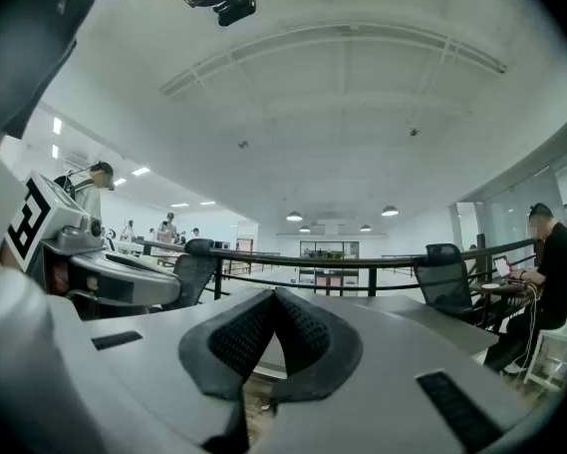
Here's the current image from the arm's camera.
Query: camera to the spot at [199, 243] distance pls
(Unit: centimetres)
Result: roughly 130.1 centimetres
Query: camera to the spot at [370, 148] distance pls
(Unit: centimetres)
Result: roughly 314.6 centimetres
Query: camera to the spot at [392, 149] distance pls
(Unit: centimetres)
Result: roughly 303.5 centimetres
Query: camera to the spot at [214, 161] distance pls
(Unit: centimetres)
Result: roughly 304.1 centimetres
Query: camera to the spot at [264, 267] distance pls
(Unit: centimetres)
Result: roughly 625.0 centimetres
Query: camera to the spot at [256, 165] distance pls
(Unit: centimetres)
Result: roughly 395.3 centimetres
